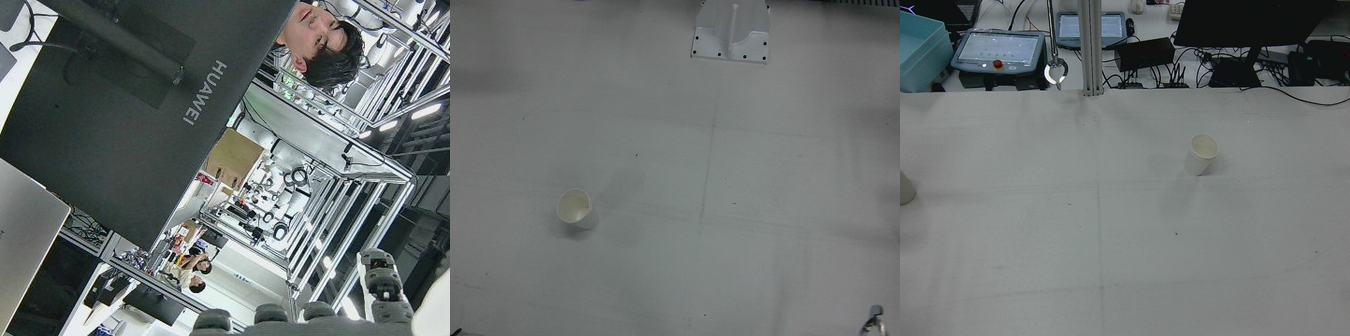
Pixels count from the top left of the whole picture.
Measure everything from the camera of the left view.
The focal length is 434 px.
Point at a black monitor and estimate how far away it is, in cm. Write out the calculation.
Pixel: (130, 106)
Endpoints: (60, 22), (226, 119)
Span in the image = √((226 − 60)² + (119 − 22)²) = 192 px
Actual span ≈ 31.5 cm
Depth = focal length × actual span / span in the image = 434 × 31.5 / 192 = 71.2 cm
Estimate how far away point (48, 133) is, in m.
0.713
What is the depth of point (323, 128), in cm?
224.9
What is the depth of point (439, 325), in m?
0.098
